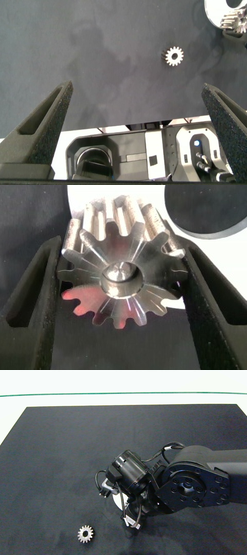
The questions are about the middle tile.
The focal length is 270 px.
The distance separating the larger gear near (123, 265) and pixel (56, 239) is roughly 34 millimeters.
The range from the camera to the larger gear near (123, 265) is 109 millimeters.
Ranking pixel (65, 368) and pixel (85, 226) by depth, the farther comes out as pixel (65, 368).
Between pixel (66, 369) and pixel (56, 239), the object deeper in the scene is pixel (66, 369).
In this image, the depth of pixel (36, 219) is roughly 128 millimeters.
